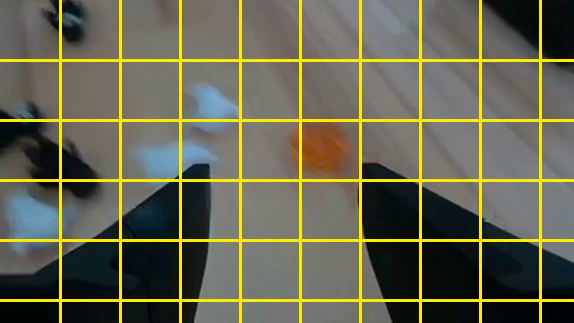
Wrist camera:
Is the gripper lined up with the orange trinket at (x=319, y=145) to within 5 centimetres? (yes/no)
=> yes
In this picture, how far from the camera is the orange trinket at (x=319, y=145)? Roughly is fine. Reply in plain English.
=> The orange trinket at (x=319, y=145) lies at roughly 20 centimetres from the camera.
